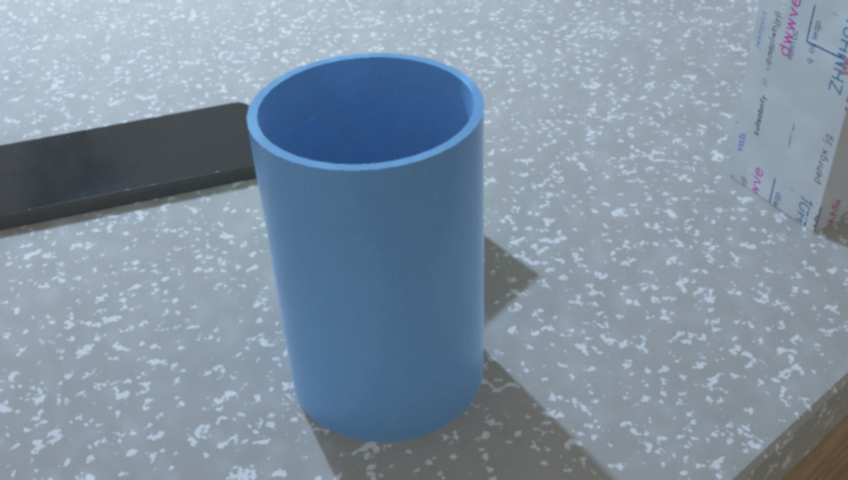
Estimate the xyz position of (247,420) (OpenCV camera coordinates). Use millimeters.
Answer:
(-63, 64, 331)

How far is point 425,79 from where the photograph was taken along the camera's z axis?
1.005 ft

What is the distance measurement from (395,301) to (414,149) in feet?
0.219

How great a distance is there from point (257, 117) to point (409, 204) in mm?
56

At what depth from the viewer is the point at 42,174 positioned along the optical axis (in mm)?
451

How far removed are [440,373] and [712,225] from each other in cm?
16.8

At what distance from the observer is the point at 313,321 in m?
0.294

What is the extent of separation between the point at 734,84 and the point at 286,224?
1.083 ft

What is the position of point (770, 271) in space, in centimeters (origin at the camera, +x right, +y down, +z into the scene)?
(14.4, 1.3, 38.5)

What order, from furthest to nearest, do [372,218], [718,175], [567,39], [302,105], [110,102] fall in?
[567,39], [110,102], [718,175], [302,105], [372,218]

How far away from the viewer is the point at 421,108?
1.031ft

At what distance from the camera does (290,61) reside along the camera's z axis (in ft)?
1.828

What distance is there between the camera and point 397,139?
32.6cm

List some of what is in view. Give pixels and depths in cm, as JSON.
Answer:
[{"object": "mug", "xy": [376, 238], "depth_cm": 26.7}]

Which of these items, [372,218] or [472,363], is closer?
[372,218]

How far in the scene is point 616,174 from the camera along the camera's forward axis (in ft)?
1.467

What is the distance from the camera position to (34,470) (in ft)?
1.038

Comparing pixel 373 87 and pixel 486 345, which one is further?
pixel 486 345
